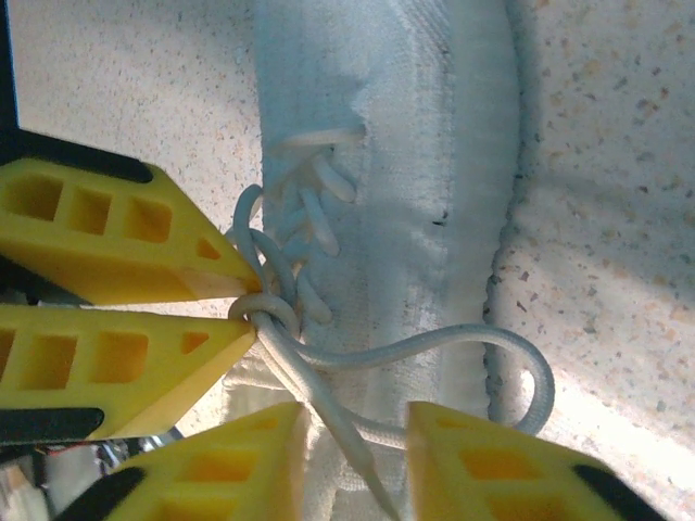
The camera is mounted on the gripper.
* **which farther the surface at x=487, y=21 or the surface at x=119, y=101:** surface at x=119, y=101
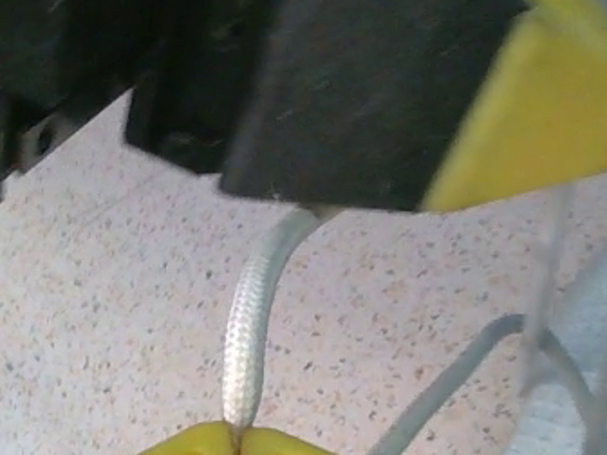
* **which farther the surface at x=208, y=53 or the surface at x=573, y=416:** surface at x=573, y=416
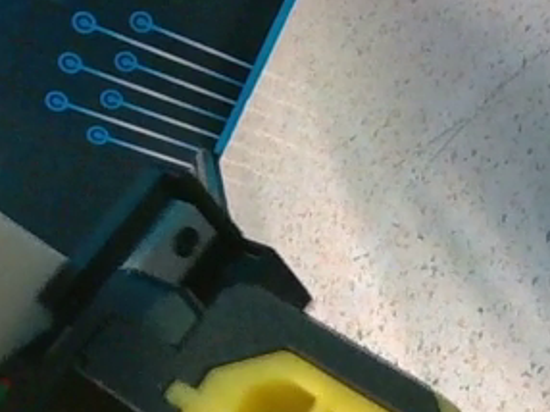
* **which farther the surface at x=491, y=258 or the surface at x=145, y=326:** surface at x=491, y=258
